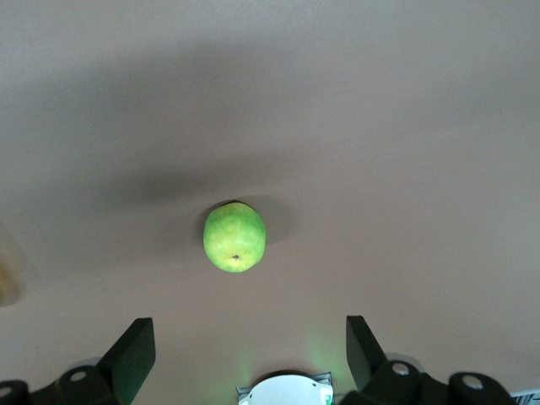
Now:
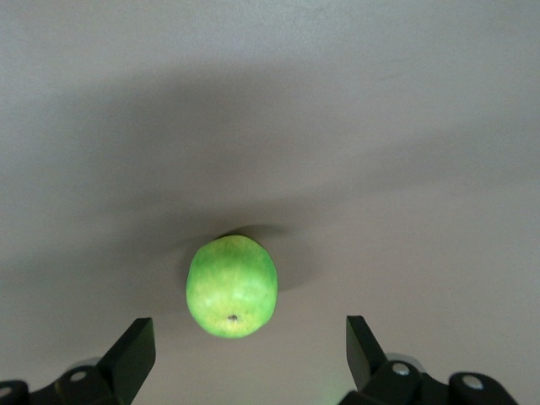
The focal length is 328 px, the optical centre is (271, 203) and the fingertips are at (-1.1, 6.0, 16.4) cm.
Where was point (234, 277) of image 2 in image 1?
[236, 229]
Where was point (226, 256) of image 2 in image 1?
[230, 216]
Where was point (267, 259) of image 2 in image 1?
[258, 218]
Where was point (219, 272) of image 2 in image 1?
[226, 226]
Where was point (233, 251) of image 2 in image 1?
[235, 212]
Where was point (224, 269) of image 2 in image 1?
[230, 224]
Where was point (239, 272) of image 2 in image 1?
[239, 226]
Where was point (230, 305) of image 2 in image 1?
[234, 248]
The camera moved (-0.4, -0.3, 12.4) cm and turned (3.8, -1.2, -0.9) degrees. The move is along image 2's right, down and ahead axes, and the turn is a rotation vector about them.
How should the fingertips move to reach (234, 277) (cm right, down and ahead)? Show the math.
In image 1: (236, 229)
Lens distortion: small
Corrected for the turn = (236, 229) rotated by (-3.8, 1.2, 0.9) degrees = (242, 250)
Shift in y = 250 - 277 = -27 px
Pixels from centre = 250 - 203 = 47 px
Depth = (focal length * move down - pixels from centre * move ahead) / shift = (328 * (-0.3) - 47 * 12.4) / (-27) = (-98.4 - 582.8) / (-27) = -681.2 / (-27) = 25.2 cm
Right of the camera = (x - centre x) * depth / focal length = (234 - 271) * 25.2 / 328 = -2.8 cm
Down from the camera = (y - centre y) * depth / focal length = (277 - 203) * 25.2 / 328 = 5.7 cm
Offset = (right, down, depth) - fingertips = (-2.8, 5.7, 25.2) - (-1.1, 6.0, 16.4) = (-1.7, -0.3, 8.8) cm
Would closing now pinch that exact spot? no
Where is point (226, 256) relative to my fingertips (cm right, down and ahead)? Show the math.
In image 1: (230, 216)
Lens distortion: small
Corrected for the turn = (230, 216) rotated by (-3.8, 1.2, 0.9) degrees = (236, 237)
Shift in y = 237 - 256 = -19 px
Pixels from centre = 237 - 203 = 34 px
Depth = (focal length * move down - pixels from centre * move ahead) / shift = (328 * (-0.3) - 34 * 12.4) / (-19) = (-98.4 - 421.6) / (-19) = -520 / (-19) = 27.4 cm
Right of the camera = (x - centre x) * depth / focal length = (226 - 271) * 27.4 / 328 = -3.8 cm
Down from the camera = (y - centre y) * depth / focal length = (256 - 203) * 27.4 / 328 = 4.4 cm
Offset = (right, down, depth) - fingertips = (-3.8, 4.4, 27.4) - (-1.1, 6.0, 16.4) = (-2.7, -1.6, 11.0) cm
Would closing now pinch that exact spot? no
